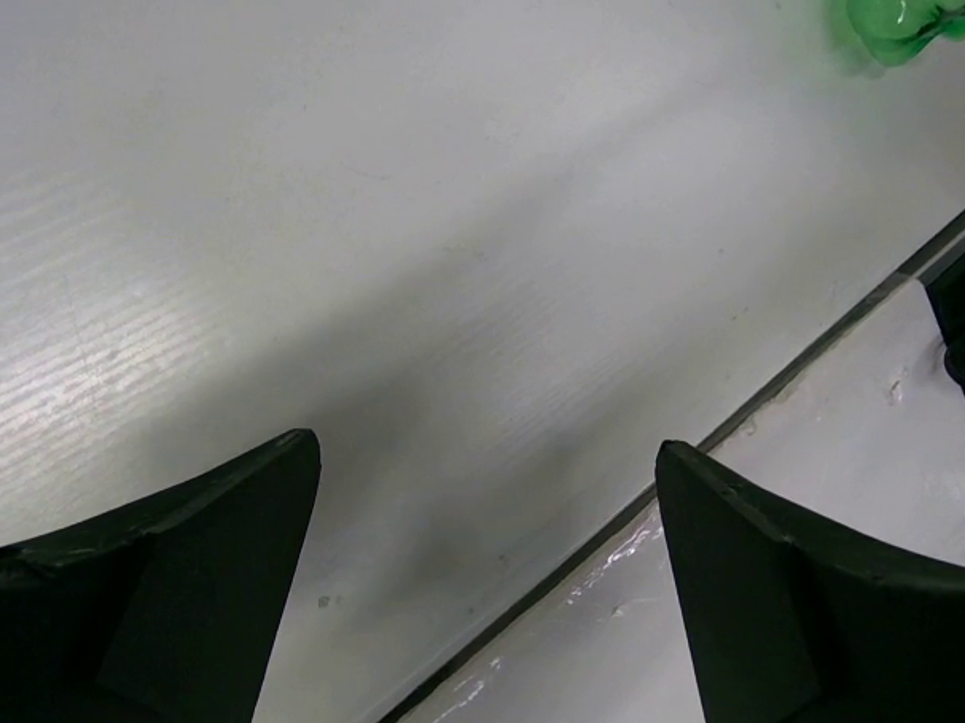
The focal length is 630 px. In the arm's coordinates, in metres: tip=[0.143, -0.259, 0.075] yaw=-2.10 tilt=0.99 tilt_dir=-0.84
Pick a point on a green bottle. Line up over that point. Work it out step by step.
Green bottle: at (897, 24)
Spot straight below the gripper: (409, 438)
Error right in the picture: about 0.197 m
Error up in the picture: about 0.172 m
Picture right, in the arm's axes = (cos(yaw), sin(yaw)) = (cos(-2.10), sin(-2.10)) = (-0.505, -0.863)
Picture up, in the arm's axes = (-sin(yaw), cos(yaw)) = (0.863, -0.505)
Move = error right * picture right + error up * picture up = 0.197 * (-0.505, -0.863) + 0.172 * (0.863, -0.505) = (0.049, -0.257) m
Goal = tip + move = (0.143, -0.259) + (0.049, -0.257) = (0.192, -0.516) m
Distance to move = sqrt(0.049^2 + (-0.257)^2) = 0.262 m
Already lined up (within 0.02 m)? 0.262 >= 0.02, so no
